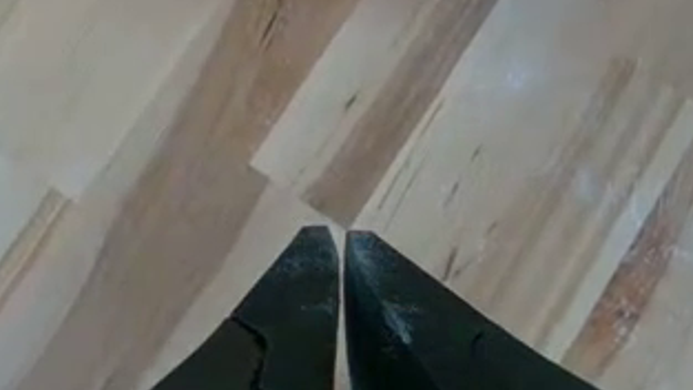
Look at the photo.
- Can you tell how far point x=397, y=284 is from the camera?
- Roughly 8.8 cm.
- Order point x=308, y=302 and point x=180, y=304 by distance to the camera: which is closest?
- Point x=308, y=302.
- What is the true 3D distance from point x=107, y=47 to point x=5, y=72?
- Roughly 4.0 cm.
- Checking: how far is point x=107, y=47 from my camera right now?
- Roughly 26.4 cm.
